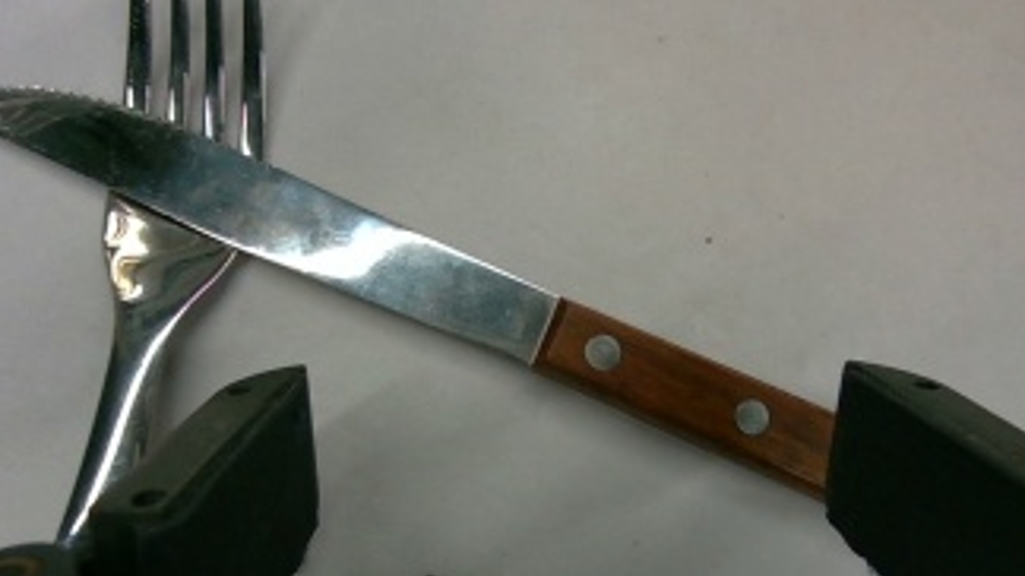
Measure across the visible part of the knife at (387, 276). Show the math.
Real size ≈ 1.3 cm
Edges: (377, 302), (407, 232)
Size in the image = √((407 - 377)² + (302 - 232)²) = 76 px
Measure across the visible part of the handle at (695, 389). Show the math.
Real size ≈ 1.2 cm
Edges: (677, 431), (708, 362)
Size in the image = √((708 - 677)² + (431 - 362)²) = 76 px
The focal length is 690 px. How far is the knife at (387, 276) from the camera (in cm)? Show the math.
Distance from the camera = focal length × real size / size in the image = 690 × 1.3 / 76 = 11.8 cm
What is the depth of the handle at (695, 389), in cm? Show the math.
Distance from the camera = focal length × real size / size in the image = 690 × 1.2 / 76 = 10.9 cm
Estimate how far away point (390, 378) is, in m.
0.119
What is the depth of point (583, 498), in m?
0.121
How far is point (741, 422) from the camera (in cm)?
11.2
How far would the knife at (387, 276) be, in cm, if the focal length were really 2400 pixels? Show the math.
Distance from the camera = focal length × real size / size in the image = 2400 × 1.3 / 76 = 41.1 cm
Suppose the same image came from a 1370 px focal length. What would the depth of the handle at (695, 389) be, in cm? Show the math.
Distance from the camera = focal length × real size / size in the image = 1370 × 1.2 / 76 = 21.6 cm
